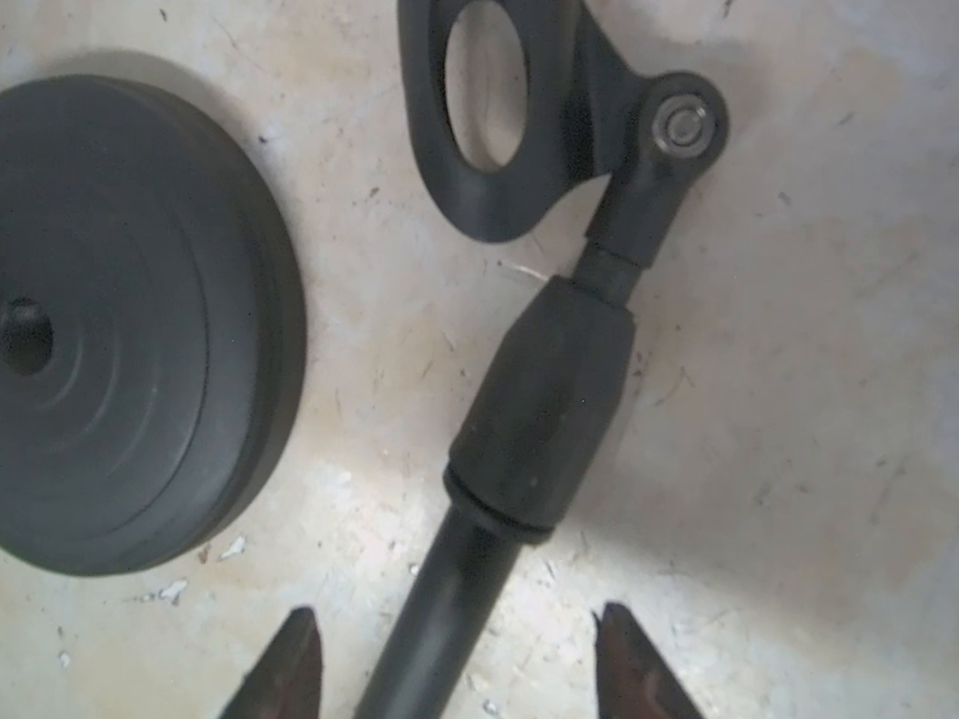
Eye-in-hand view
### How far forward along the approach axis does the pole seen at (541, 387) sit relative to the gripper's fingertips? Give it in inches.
Approximately 1.1 in.

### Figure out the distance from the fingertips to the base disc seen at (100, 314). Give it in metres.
Approximately 0.103 m.

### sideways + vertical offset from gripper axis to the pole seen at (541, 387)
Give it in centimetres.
Right by 1.4 cm and up by 2.0 cm.

